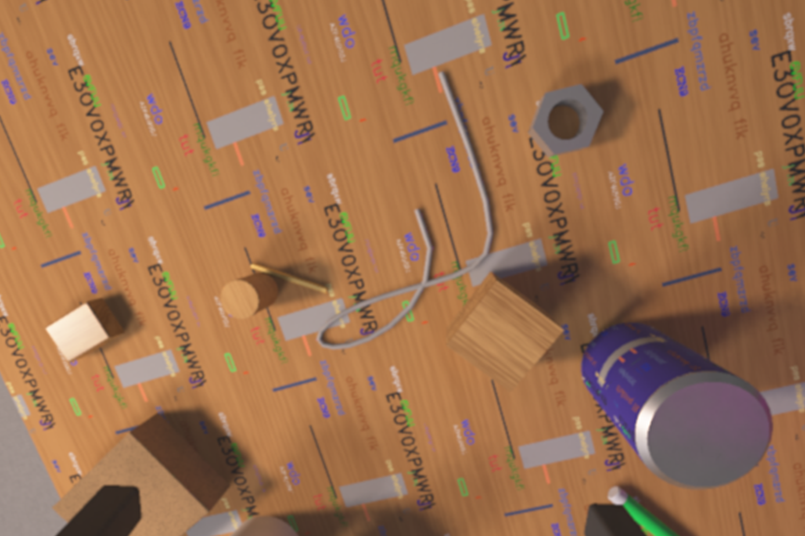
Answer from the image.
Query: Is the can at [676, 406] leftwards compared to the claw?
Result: No
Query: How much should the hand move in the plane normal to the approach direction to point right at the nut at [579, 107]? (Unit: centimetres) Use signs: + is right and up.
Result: +13.3, +11.7
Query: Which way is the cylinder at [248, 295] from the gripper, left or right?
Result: left
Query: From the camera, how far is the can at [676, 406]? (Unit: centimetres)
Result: 25.0
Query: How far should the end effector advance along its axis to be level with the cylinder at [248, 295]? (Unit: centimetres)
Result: 25.7
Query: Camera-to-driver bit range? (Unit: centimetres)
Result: 38.2
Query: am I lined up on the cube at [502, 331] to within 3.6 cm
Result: No
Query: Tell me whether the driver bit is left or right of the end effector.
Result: left
